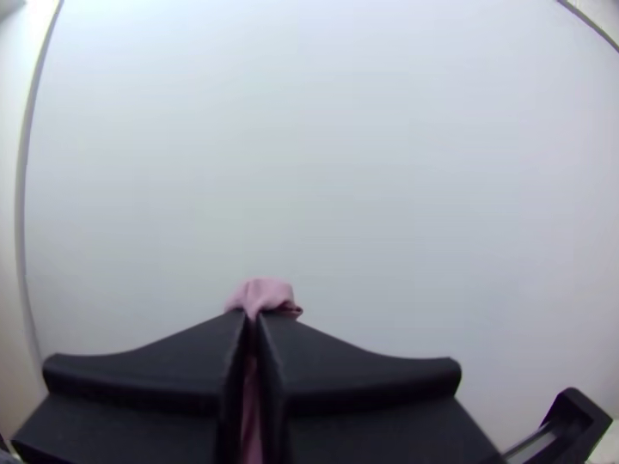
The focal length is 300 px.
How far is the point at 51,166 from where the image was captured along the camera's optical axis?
413 millimetres

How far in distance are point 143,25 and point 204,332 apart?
1.953 ft

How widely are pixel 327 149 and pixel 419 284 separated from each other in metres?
0.244

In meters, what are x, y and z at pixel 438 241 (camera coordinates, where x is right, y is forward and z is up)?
(0.199, 0.423, -0.014)

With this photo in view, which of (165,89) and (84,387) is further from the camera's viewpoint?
(165,89)

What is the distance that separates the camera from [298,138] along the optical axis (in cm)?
41.1

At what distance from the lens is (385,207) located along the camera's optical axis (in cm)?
41.9

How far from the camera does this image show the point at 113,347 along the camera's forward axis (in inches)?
17.54

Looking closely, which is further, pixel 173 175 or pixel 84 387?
pixel 173 175

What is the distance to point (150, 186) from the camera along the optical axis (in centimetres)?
41.8

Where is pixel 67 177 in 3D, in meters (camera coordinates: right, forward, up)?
(-0.449, 0.416, 0.109)

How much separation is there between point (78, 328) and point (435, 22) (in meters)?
0.900

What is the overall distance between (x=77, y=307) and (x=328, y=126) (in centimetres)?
56.7

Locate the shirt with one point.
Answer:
[264,296]

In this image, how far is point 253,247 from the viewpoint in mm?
427

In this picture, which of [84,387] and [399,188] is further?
[399,188]

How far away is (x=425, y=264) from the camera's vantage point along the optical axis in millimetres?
427

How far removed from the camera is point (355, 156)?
41.3 cm
